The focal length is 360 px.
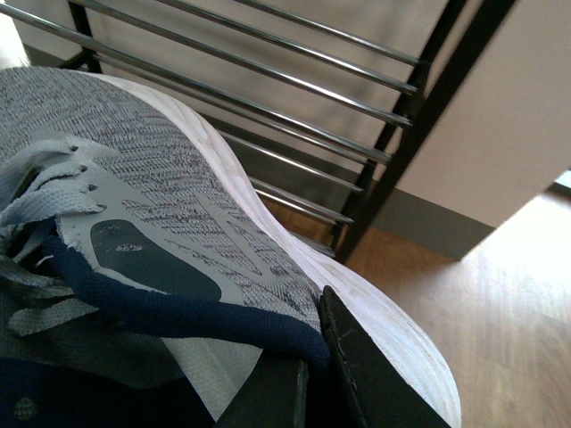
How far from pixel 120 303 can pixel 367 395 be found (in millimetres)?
48

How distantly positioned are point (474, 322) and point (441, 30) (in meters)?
0.53

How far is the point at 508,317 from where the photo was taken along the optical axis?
69.3 cm

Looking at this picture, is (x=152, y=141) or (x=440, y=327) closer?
(x=152, y=141)

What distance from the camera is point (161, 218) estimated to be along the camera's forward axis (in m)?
0.11

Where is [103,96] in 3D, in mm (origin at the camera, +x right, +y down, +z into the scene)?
(-80, -54, 156)

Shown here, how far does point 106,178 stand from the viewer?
0.384 ft

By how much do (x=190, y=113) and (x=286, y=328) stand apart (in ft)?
0.47

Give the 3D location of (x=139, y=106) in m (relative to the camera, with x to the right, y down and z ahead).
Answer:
(-0.065, -0.050, 0.158)

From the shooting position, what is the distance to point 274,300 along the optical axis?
3.09 inches

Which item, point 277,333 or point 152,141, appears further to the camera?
point 152,141

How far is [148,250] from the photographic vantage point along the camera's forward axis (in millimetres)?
86

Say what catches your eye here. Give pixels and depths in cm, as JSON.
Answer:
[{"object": "floor", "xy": [500, 295], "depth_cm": 72.3}]

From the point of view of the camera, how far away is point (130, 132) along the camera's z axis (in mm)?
141

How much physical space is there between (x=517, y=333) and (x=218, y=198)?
754 millimetres

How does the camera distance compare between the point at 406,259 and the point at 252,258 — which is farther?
the point at 406,259

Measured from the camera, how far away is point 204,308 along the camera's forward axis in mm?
67

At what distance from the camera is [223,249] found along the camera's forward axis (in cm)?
9.7
